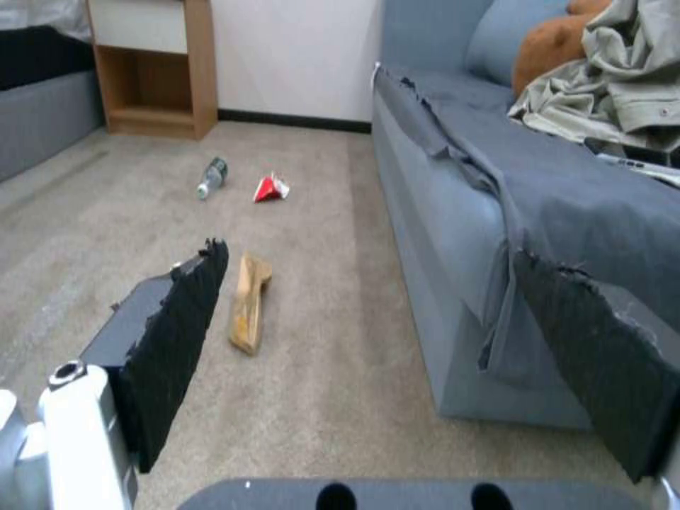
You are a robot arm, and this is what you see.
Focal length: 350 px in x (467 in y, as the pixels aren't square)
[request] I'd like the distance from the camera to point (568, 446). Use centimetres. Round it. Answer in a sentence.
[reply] Point (568, 446) sits 55 centimetres from the camera.
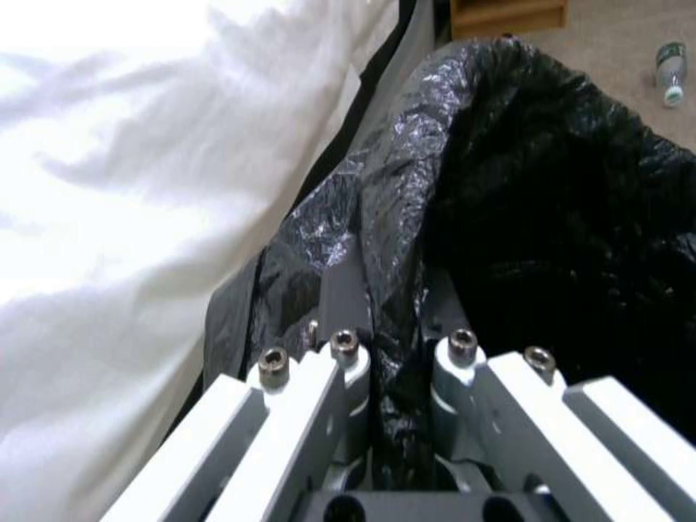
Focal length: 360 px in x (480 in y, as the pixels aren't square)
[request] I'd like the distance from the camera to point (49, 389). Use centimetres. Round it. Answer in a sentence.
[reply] Point (49, 389) sits 23 centimetres from the camera.
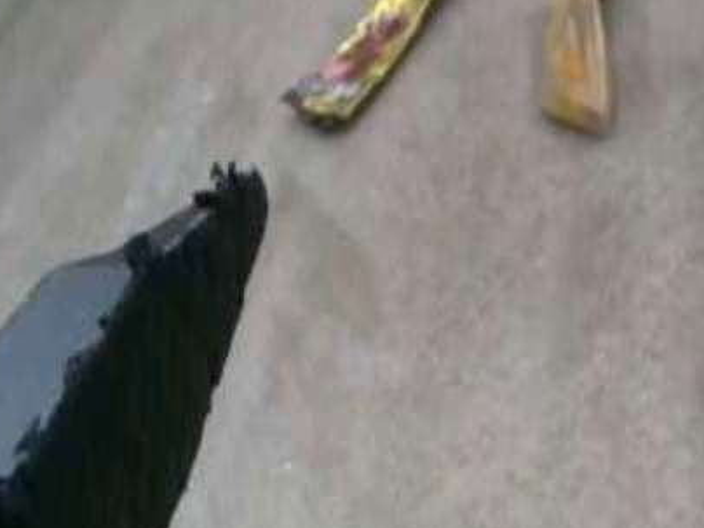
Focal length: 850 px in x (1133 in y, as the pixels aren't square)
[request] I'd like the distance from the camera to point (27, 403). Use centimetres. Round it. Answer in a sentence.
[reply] Point (27, 403) sits 8 centimetres from the camera.
